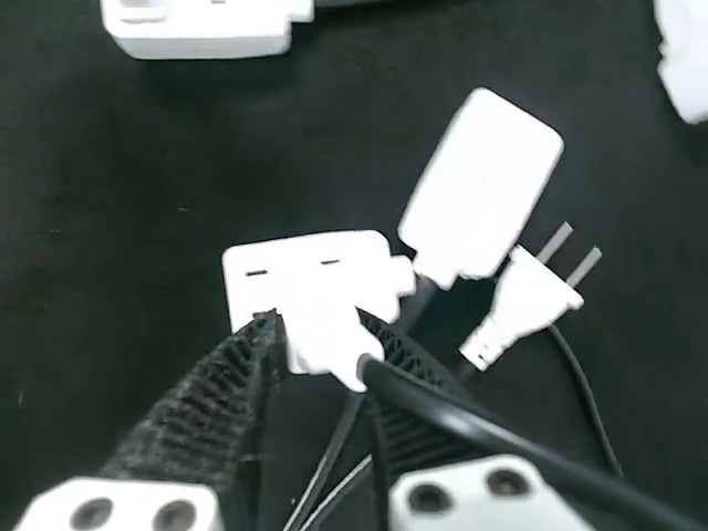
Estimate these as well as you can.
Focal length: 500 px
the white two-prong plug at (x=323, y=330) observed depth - 0.122 meters
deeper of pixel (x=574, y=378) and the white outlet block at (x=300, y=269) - Pixel (x=574, y=378)
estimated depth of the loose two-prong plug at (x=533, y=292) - 0.148 meters
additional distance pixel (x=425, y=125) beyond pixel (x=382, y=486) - 0.072 meters
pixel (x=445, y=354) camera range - 0.164 meters
